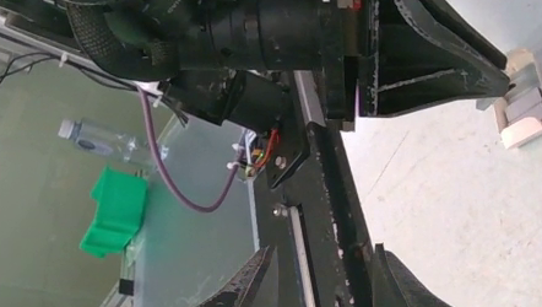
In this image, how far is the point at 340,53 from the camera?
10.08 inches

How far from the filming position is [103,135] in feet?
3.214

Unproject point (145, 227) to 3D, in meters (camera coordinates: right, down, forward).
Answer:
(-0.222, 0.134, 0.968)

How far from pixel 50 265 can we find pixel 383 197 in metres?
1.510

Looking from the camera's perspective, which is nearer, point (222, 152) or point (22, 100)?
point (222, 152)

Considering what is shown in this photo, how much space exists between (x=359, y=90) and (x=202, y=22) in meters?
0.087

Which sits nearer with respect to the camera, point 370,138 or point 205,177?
point 370,138

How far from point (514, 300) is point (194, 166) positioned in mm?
627

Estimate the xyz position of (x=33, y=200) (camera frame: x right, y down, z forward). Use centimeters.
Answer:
(-67.6, 13.9, 159.0)

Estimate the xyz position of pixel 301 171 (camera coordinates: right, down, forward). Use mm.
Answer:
(33, 19, 566)

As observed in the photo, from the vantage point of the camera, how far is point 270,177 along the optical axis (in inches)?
23.99

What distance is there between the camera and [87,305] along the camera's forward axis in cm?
178.6

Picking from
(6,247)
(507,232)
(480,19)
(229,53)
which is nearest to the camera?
(229,53)

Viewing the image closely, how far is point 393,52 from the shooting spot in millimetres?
276

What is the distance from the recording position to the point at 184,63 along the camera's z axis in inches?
11.22

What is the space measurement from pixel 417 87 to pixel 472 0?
0.571 feet

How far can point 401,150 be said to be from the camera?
0.438 m

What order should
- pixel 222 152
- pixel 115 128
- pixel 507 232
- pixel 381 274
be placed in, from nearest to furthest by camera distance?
pixel 381 274 < pixel 507 232 < pixel 222 152 < pixel 115 128

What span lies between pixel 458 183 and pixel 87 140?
74.6 cm

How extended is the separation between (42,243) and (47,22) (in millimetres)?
1519

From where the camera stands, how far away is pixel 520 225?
0.312m

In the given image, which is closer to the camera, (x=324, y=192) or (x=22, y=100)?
(x=324, y=192)

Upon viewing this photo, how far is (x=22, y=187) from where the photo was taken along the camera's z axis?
1.563 meters
